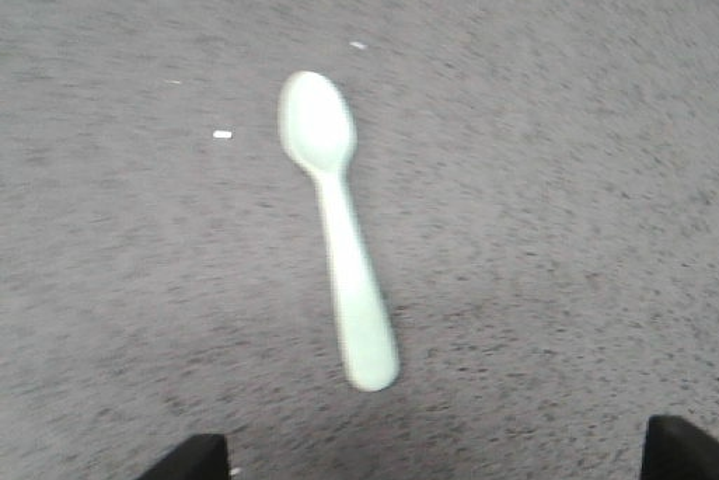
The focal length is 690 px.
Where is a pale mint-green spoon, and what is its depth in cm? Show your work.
Position in the image: (316, 122)
Opposite edges: (302, 71), (381, 387)
Apparent size = sqrt((381 - 302)**2 + (387 - 71)**2) = 326 px
Actual size ~ 16.0 cm
Depth = focal length * actual size / apparent size = 690 * 16.0 / 326 = 33.9 cm
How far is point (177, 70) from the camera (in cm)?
35.0
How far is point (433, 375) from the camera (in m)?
0.315
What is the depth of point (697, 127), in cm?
37.3
